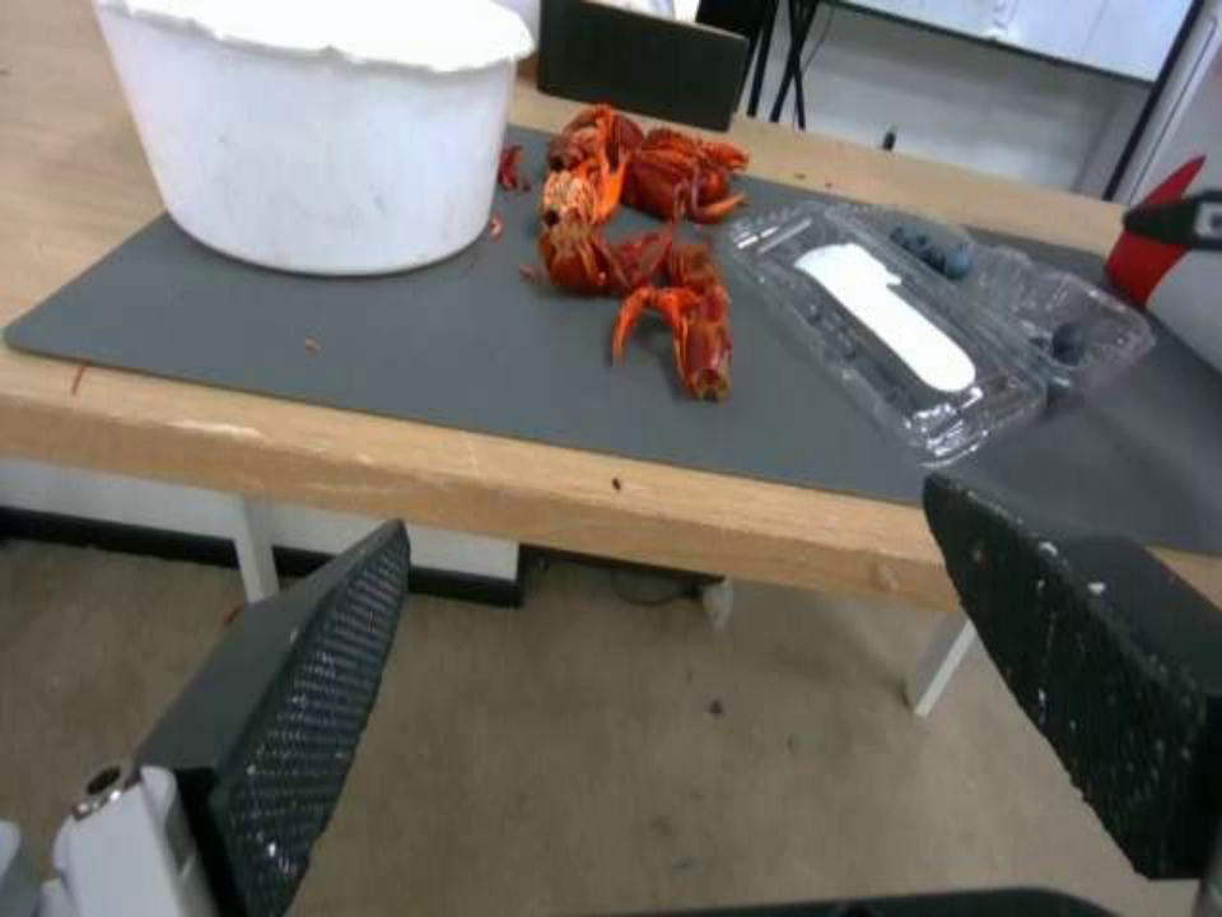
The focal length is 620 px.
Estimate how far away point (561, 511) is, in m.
0.25
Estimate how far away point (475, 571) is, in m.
1.19
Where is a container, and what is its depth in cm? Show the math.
Pixel: (320, 138)
Endpoints: (140, 136), (502, 136)
Size in the image = 502 - 140 = 362 px
True size ≈ 18.2 cm
Depth = focal length × true size / size in the image = 620 × 18.2 / 362 = 31.2 cm
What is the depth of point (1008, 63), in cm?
279.2
